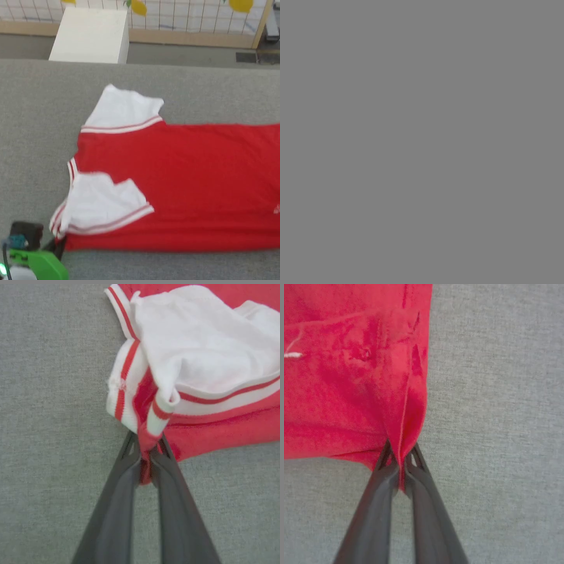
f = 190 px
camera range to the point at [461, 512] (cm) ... 13.3
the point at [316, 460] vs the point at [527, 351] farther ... point at [527, 351]
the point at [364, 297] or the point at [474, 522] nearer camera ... point at [364, 297]
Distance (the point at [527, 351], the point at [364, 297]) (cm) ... 11.1
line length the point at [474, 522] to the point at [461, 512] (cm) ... 1.1
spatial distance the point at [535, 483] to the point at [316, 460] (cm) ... 14.8
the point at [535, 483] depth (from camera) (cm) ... 14.2
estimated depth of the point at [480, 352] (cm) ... 13.2
